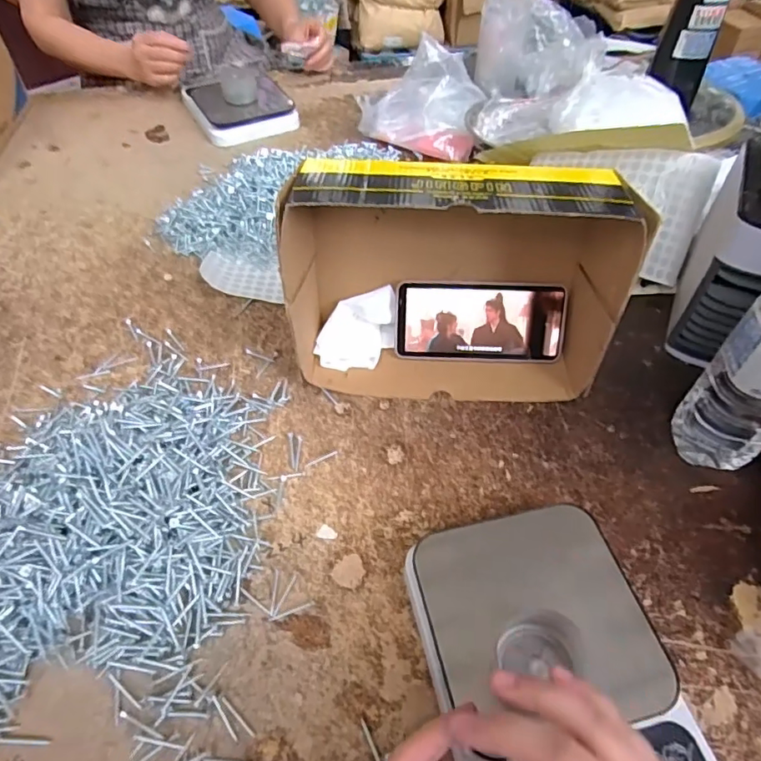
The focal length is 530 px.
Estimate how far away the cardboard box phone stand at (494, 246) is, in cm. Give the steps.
Opposite edges: (276, 217), (657, 231)
Actual size ≈ 34.3 cm
Size in the image = sqrt((657 - 276)^2 + (231 - 217)^2) = 381 px
Depth = focal length * actual size / size in the image = 530 * 34.3 / 381 = 47.7 cm
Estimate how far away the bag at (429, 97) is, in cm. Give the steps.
Opposite edges: (357, 100), (474, 138)
Actual size ≈ 18.7 cm
Size in the image = sqrt((474 - 357)^2 + (138 - 100)^2) = 123 px
Depth = focal length * actual size / size in the image = 530 * 18.7 / 123 = 80.6 cm
